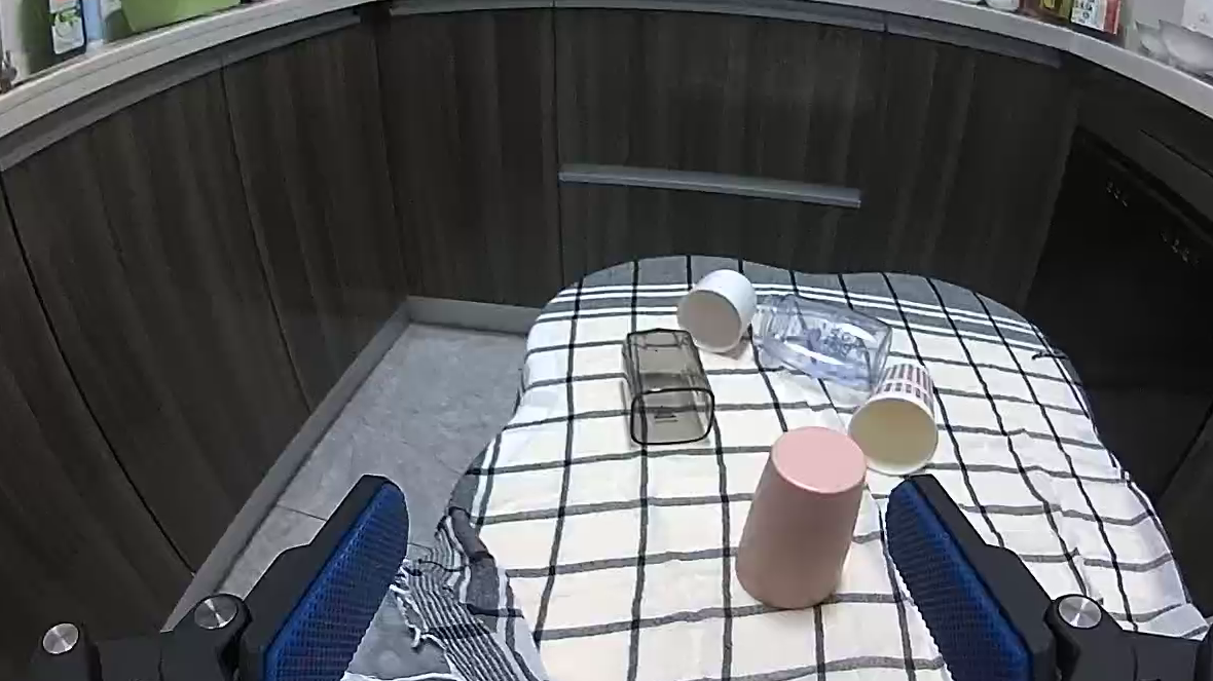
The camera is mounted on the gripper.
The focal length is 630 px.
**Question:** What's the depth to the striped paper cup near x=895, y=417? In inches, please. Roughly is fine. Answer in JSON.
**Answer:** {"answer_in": 18}

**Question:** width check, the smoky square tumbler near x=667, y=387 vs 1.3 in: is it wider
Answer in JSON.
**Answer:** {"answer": true}

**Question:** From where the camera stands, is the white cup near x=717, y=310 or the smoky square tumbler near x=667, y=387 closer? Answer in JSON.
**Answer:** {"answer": "smoky square tumbler"}

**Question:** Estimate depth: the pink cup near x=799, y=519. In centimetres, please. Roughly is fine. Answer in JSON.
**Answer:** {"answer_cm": 34}

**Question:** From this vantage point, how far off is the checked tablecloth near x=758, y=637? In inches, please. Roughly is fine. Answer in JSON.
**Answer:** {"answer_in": 14}

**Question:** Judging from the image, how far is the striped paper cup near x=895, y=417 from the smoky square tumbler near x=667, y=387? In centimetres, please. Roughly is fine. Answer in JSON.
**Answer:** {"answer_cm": 18}

